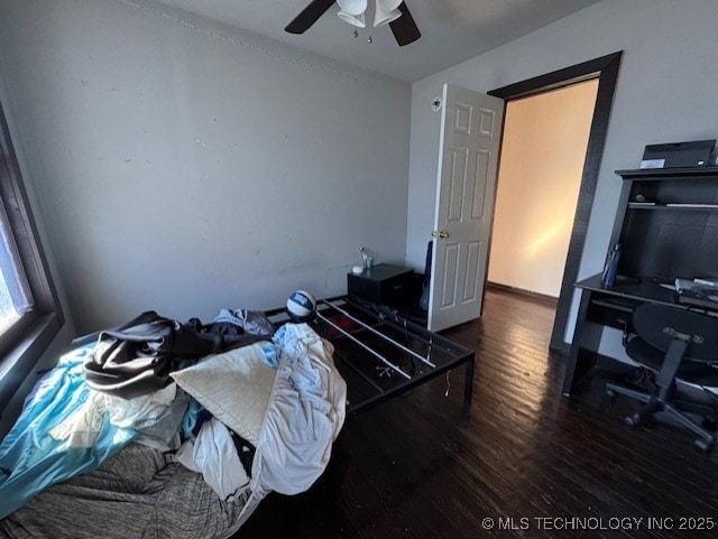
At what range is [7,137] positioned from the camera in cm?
148

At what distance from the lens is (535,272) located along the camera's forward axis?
3848 mm

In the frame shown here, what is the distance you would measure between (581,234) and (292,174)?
2.44 m

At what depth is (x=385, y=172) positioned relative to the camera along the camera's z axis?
3.29 m

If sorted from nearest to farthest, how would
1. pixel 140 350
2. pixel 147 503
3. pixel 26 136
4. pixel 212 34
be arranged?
pixel 147 503, pixel 140 350, pixel 26 136, pixel 212 34

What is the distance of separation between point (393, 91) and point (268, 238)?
2078 millimetres

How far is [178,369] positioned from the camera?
1186 mm

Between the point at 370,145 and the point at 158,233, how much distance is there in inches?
84.1

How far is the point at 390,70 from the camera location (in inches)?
116

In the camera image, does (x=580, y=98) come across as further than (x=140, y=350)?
Yes

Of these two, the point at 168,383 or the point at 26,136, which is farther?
the point at 26,136

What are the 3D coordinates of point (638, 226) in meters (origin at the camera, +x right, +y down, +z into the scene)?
(1.92, -0.29, 2.01)

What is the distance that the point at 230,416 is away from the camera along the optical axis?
3.57 feet

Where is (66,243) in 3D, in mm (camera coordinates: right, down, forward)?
(-1880, -166, 1892)

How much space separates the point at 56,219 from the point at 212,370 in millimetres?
1659

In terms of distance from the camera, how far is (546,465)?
1.48 m

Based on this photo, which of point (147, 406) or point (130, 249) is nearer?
point (147, 406)

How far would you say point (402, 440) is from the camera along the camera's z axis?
5.38 ft

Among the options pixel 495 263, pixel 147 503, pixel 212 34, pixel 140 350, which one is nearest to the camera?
pixel 147 503

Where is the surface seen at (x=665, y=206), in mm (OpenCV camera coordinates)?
(1882, -385, 1804)

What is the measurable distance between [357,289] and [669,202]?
2.39 meters

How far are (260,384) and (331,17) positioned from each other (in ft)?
7.88

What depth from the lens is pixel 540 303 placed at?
3.68 m
